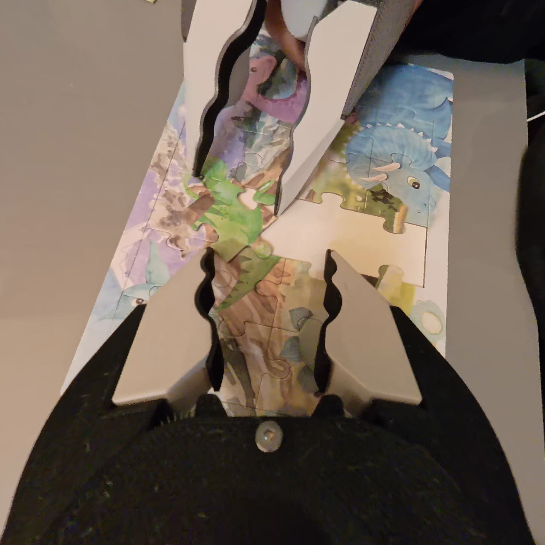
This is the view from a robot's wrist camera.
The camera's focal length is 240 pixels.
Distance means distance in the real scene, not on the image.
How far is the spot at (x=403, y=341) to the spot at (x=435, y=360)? about 10 mm
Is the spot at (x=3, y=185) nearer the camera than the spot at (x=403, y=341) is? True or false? false
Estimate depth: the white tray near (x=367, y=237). about 164 mm
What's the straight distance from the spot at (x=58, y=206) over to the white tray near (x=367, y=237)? about 208 mm
